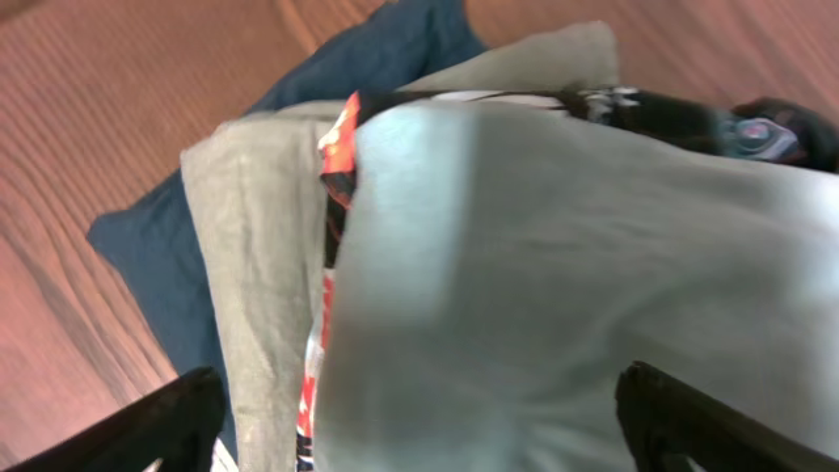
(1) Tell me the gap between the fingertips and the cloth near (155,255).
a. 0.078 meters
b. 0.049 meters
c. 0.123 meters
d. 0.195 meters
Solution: d
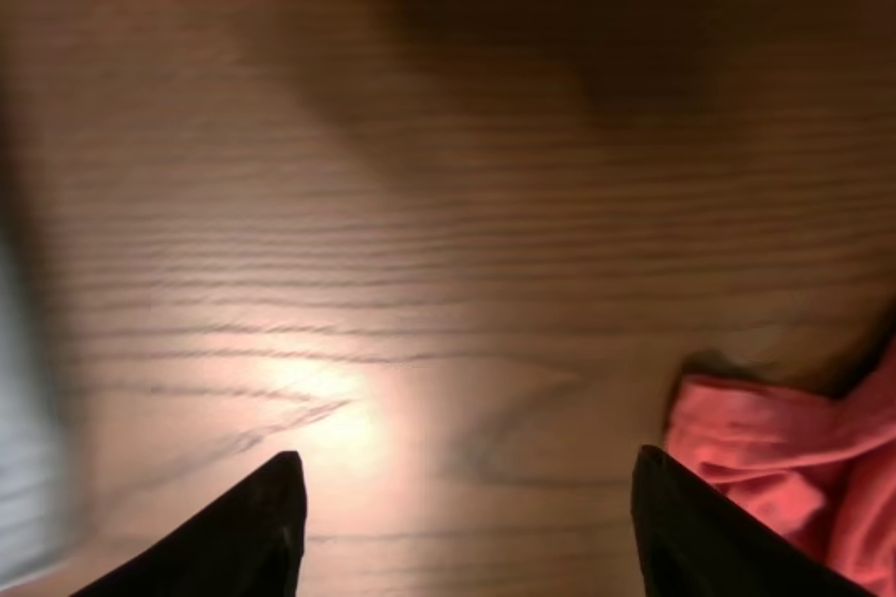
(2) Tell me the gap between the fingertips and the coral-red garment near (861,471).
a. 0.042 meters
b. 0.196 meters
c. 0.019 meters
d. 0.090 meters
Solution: b
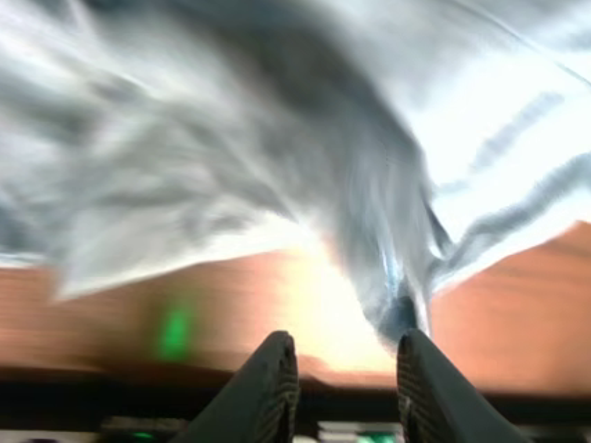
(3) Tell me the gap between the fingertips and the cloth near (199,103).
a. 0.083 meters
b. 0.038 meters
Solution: a
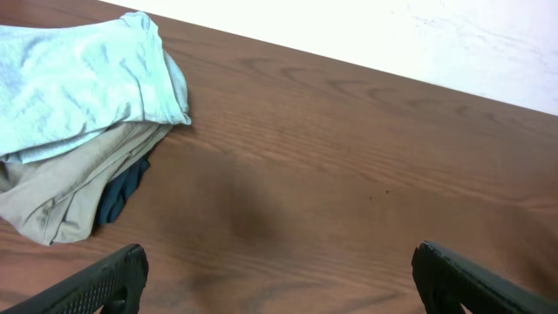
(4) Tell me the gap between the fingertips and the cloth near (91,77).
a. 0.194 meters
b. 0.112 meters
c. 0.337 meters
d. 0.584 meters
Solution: c
